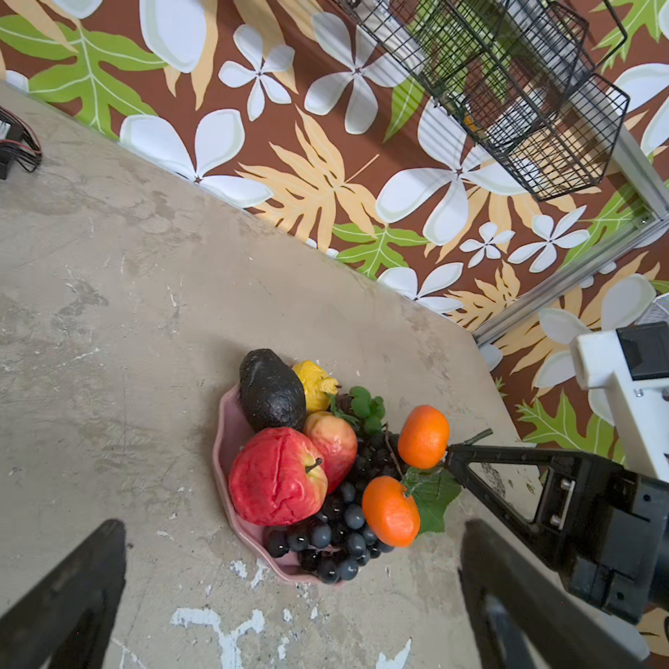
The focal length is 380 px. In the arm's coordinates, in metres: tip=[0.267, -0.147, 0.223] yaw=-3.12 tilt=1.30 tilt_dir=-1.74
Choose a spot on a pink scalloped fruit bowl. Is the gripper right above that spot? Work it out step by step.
Pink scalloped fruit bowl: pixel (224, 422)
Where the gripper would land: (82, 650)
Offset right in the image ~ 0.061 m
Offset up in the image ~ 0.152 m
Image right, in the arm's axes = (cos(yaw), sin(yaw)) = (cos(-3.12), sin(-3.12)) = (-1.000, -0.022)
Image up, in the arm's axes = (-sin(yaw), cos(yaw)) = (0.022, -1.000)
Move = offset right * image right + offset up * image up = 0.061 * (-1.000, -0.022) + 0.152 * (0.022, -1.000) = (-0.058, -0.153) m
Goal = tip + move = (0.267, -0.147) + (-0.058, -0.153) = (0.209, -0.300) m
Length of the move = sqrt((-0.058)**2 + (-0.153)**2) = 0.164 m
Lined up (within 0.02 m)? 0.164 >= 0.02, so no
